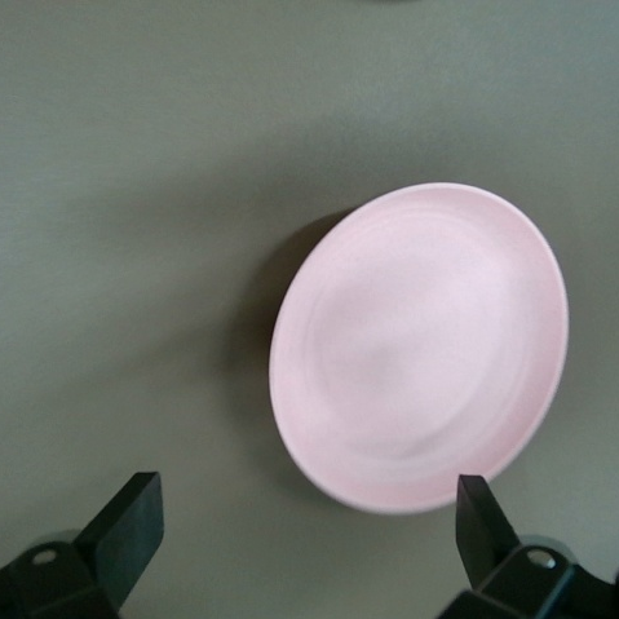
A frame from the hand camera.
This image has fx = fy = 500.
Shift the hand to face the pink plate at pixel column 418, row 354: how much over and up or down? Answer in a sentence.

Jog 2.4 inches to the right and 0.9 inches up.

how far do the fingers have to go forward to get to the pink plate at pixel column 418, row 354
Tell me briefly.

6.3 inches or so.

